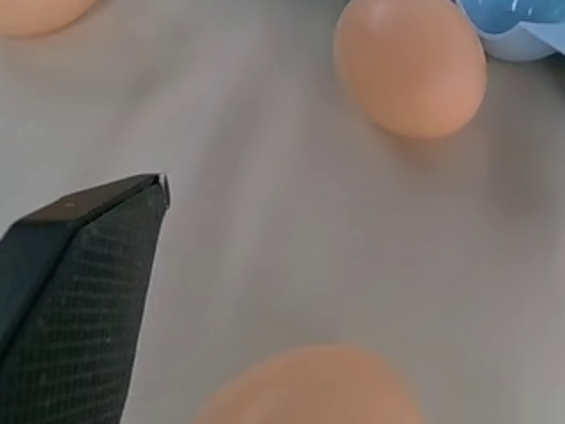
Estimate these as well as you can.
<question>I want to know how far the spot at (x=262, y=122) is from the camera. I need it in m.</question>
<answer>I'd say 0.22 metres.</answer>
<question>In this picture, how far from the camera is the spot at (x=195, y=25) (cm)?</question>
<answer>Estimated at 24 centimetres.</answer>
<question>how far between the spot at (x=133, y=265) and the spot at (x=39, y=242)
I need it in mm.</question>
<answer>Somewhere around 20 millimetres.</answer>
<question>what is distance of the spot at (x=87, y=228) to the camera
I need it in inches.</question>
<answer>The depth is 3 inches.</answer>
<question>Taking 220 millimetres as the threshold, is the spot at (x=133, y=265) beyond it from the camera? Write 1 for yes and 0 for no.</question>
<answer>0</answer>
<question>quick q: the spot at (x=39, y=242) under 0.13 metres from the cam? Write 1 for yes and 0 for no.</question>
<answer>1</answer>
